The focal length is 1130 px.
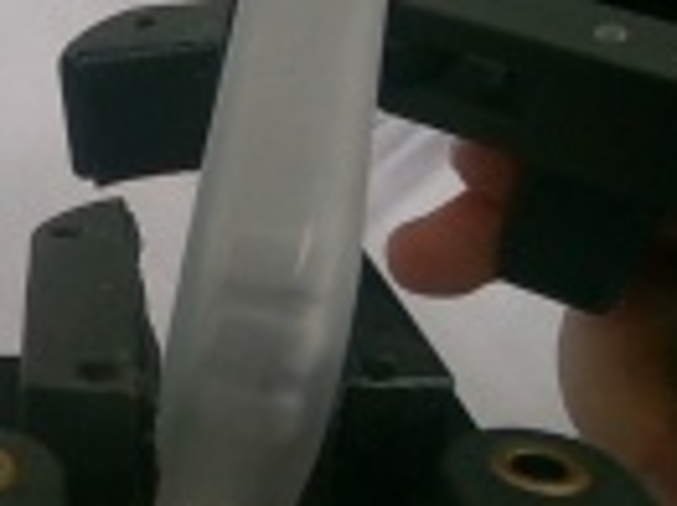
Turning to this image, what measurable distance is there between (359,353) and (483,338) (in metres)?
0.261

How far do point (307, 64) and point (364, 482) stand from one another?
3.1 cm

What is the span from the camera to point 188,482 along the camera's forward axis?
0.079 m

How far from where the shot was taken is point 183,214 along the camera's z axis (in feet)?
0.945

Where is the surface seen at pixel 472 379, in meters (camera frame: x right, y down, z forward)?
(0.036, 0.036, 0.331)

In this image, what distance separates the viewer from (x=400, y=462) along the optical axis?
0.267 feet

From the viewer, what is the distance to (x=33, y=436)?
79 millimetres

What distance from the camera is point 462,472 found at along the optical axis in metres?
0.076

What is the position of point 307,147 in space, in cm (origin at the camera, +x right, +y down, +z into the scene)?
(-0.2, -0.7, 8.0)

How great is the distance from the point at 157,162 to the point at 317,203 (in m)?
0.085

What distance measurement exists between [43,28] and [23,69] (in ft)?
0.053

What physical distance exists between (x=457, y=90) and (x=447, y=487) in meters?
0.090

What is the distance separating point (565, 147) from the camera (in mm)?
156

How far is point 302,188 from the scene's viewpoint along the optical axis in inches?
3.07

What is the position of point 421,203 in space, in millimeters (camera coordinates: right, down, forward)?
(22, -14, 347)

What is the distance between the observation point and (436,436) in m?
0.082

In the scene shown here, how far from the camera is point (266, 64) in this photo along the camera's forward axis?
85 mm
